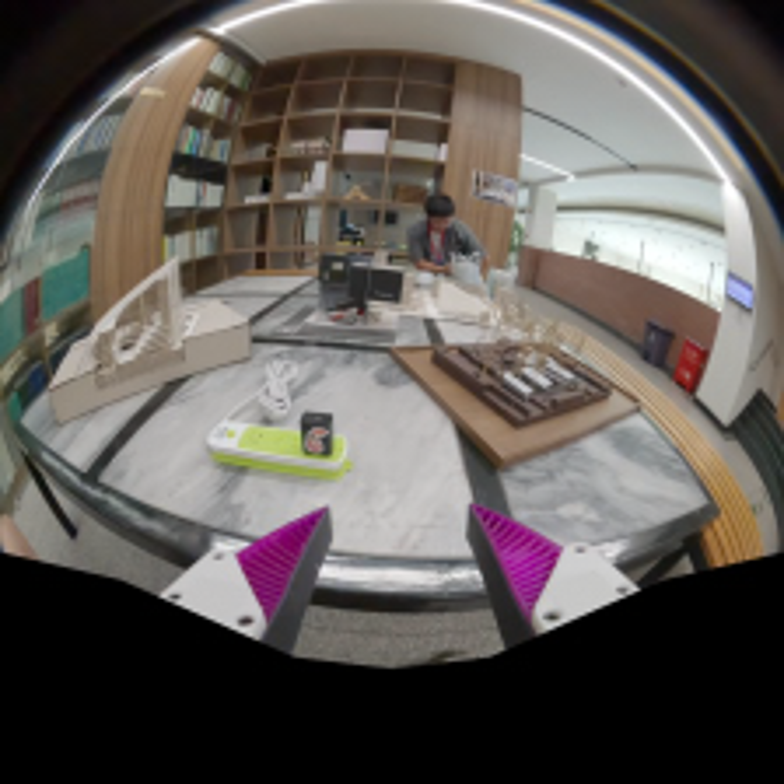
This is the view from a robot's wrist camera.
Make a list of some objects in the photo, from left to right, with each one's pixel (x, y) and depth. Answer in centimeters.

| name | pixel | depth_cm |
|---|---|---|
| green white power strip | [232, 442] | 37.3 |
| small black box | [316, 428] | 35.7 |
| white storage box | [372, 141] | 223.5 |
| dark wooden tray | [481, 369] | 67.5 |
| brown wooden board | [502, 442] | 47.9 |

